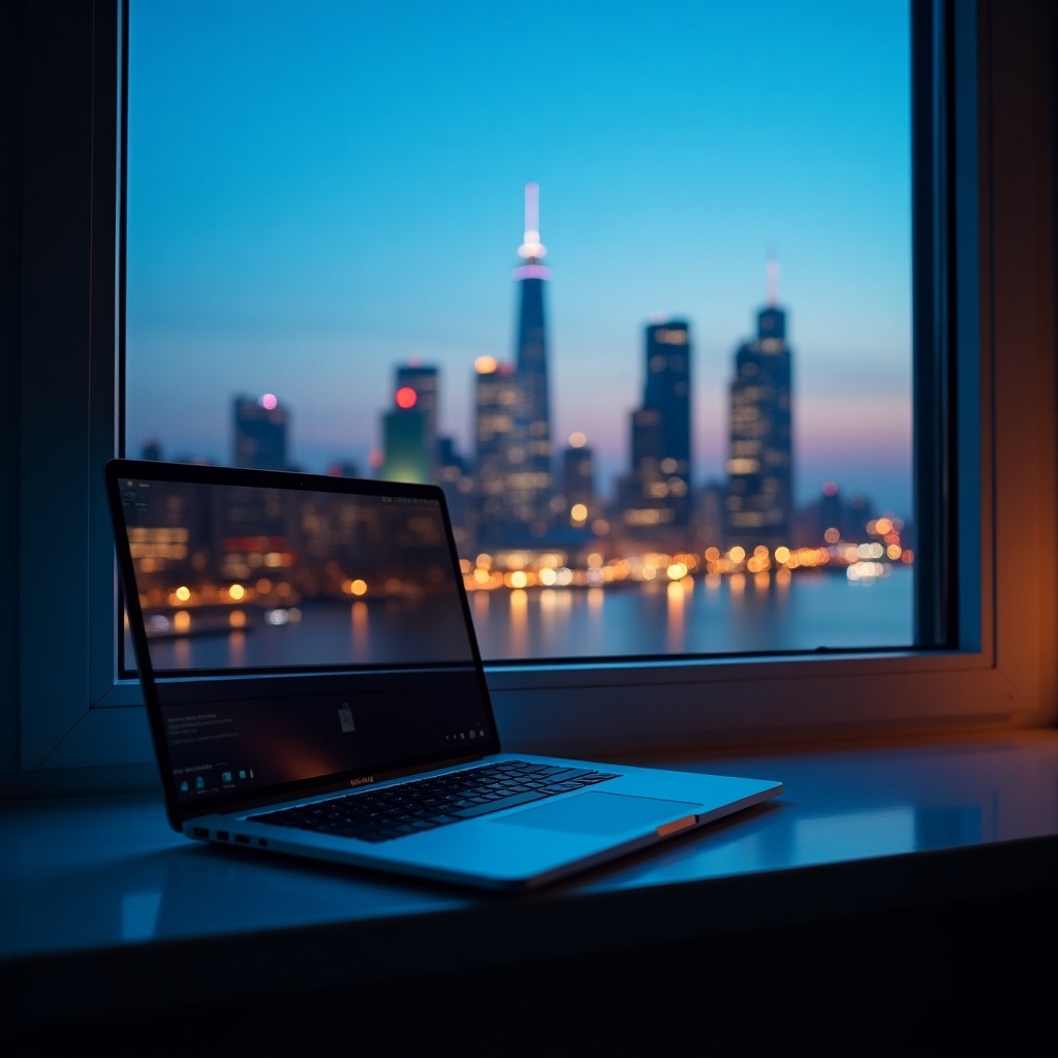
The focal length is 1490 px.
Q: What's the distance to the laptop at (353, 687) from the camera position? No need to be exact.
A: 95 centimetres
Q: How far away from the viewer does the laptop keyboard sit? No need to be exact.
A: 86 centimetres
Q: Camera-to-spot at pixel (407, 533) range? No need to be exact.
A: 106 centimetres
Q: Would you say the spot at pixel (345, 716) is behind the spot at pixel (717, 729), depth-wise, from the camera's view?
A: no
